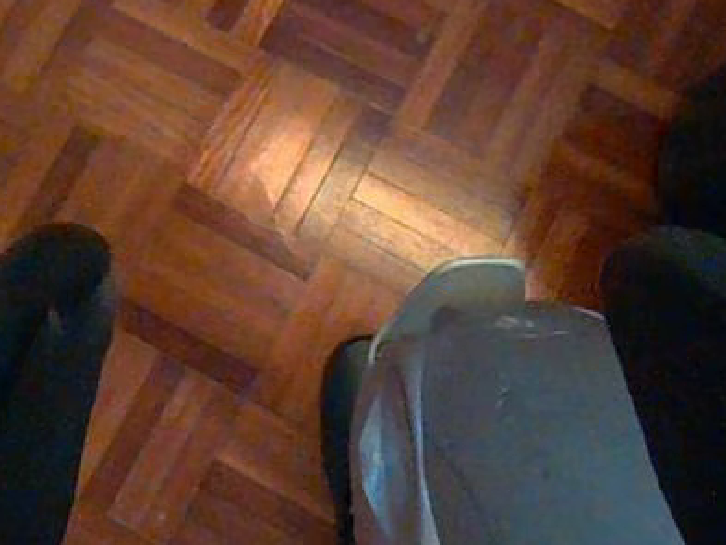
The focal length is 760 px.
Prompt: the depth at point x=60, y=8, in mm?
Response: The camera is 579 millimeters from point x=60, y=8.

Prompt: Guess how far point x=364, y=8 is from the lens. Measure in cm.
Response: 60.0 centimeters from the camera.

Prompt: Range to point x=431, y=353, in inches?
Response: Point x=431, y=353 sits about 8.7 inches away.

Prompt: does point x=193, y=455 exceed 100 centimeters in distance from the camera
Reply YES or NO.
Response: NO.

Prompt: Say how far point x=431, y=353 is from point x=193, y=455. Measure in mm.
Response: Estimated: 394 millimeters.

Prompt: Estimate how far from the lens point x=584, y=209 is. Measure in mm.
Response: Depth: 606 millimeters.

